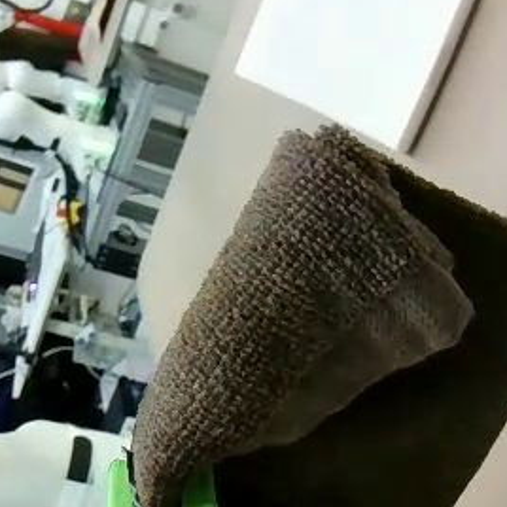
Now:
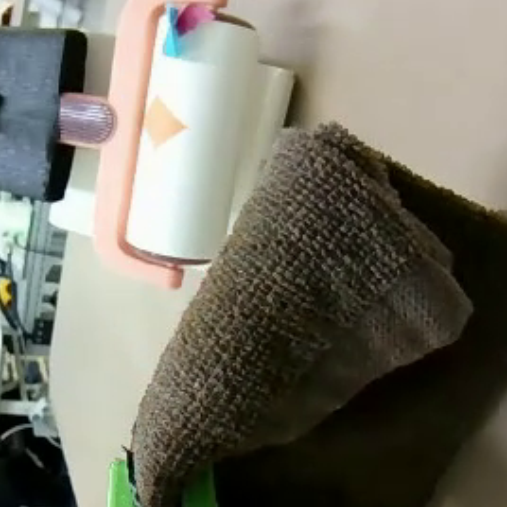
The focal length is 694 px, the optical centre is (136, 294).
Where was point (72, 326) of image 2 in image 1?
[182, 220]
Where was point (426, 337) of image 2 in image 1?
on the gripper
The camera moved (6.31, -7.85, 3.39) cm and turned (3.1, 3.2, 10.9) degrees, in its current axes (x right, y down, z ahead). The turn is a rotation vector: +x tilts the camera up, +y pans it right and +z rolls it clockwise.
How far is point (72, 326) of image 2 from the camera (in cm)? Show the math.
In image 1: (182, 220)
Lens distortion: small
Without the rotation = (182, 220) rotated by (-3.1, -3.2, -10.9) degrees = (132, 254)
Disparity in y = 254 - 326 = -72 px
Pixels from centre = 254 - 294 = -40 px
Depth = (focal length * move down - pixels from centre * move ahead) / disparity = (694 * (-7.85) - (-40) * 3.39) / (-72) = (-5447.9 - (-135.6)) / (-72) = -5312.3 / (-72) = 73.8 cm
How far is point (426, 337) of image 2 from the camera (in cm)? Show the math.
In image 1: it moves with the camera, so can't triangulate
Depth by eye ~ 13.9 cm
